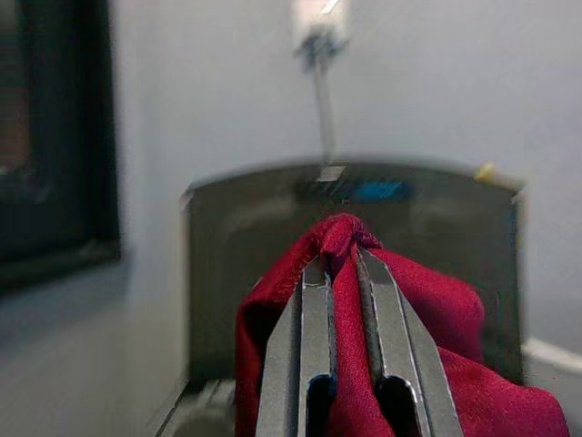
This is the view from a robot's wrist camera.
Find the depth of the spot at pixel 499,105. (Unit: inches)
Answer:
24
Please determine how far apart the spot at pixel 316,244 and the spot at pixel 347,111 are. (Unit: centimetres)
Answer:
52
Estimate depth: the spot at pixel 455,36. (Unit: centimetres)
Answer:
60
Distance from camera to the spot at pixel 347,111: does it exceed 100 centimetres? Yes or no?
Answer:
no
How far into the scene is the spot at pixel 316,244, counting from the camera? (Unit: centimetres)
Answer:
12
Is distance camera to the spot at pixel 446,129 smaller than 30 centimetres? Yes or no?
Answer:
no
